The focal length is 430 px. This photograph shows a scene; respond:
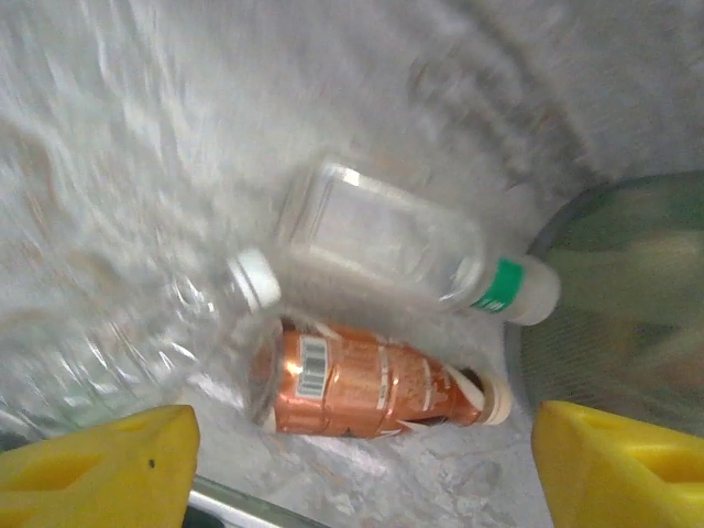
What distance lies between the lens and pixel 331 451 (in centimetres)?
27.8

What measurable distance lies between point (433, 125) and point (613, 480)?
9.18 inches

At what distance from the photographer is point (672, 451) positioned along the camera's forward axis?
0.068 meters

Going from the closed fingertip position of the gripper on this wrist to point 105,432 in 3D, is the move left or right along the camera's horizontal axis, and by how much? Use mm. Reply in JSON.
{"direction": "left", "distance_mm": 46}

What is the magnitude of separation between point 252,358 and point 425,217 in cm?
13.6

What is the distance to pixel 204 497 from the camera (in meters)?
0.259

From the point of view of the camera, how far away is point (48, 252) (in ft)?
0.714

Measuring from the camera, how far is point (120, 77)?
0.706 ft

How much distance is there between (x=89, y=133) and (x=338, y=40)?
0.141 meters

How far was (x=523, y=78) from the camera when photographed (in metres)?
0.277

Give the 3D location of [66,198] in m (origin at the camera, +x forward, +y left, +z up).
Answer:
(0.216, 0.147, 0.034)

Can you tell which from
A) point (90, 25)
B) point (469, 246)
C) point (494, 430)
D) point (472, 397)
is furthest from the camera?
point (494, 430)

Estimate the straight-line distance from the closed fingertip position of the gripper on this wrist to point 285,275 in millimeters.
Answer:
169

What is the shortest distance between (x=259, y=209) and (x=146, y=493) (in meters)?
0.186

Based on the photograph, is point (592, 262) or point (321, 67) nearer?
point (321, 67)

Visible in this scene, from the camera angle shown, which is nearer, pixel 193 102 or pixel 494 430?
pixel 193 102

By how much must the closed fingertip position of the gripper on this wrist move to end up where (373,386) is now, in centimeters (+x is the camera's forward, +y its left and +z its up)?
(12.4, -0.7, -2.6)

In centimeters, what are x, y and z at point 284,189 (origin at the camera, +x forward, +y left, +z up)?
(24.6, 4.2, 4.3)

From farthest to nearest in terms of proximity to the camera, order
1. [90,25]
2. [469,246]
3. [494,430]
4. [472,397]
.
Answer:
[494,430], [469,246], [472,397], [90,25]

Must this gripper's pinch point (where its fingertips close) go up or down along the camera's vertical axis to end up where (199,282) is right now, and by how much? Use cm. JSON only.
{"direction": "up", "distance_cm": 2.5}

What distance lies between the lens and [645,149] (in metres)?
0.312

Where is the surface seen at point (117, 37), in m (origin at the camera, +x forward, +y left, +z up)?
(0.212, 0.120, 0.113)

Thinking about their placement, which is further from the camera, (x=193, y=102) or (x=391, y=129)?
(x=391, y=129)

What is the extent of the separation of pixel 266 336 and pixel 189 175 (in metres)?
0.096

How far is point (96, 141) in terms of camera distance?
0.710 feet

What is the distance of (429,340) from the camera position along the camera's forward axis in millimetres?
286
